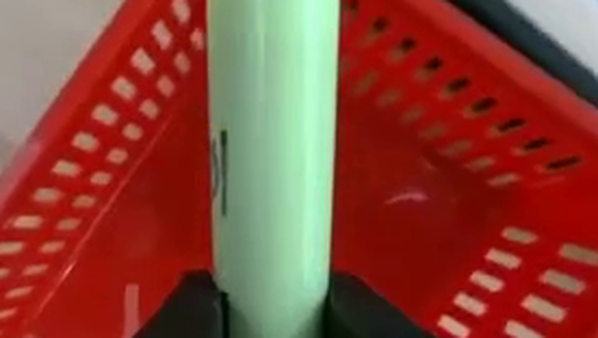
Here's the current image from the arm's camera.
distance from camera to pixel (137, 297): 7 in
pixel (423, 20) range from camera: 5 in
pixel (120, 317) z-depth: 7 in
sensor-to-pixel (9, 287) distance: 6 in
nearer the camera, pixel (540, 57) or pixel (46, 159): pixel (46, 159)
